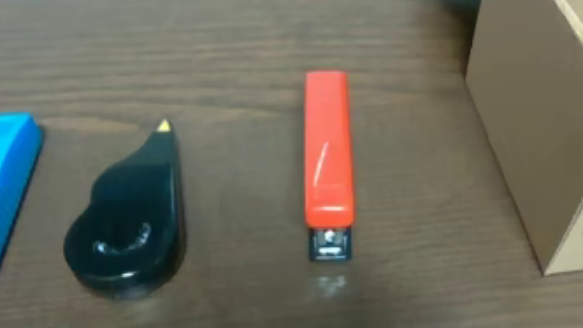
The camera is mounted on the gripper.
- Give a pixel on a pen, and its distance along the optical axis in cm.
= not in frame
- Is a black tape dispenser visible? True or false?
= true
- Point to a red stapler, then give the depth in cm.
= [327, 165], 23.7 cm
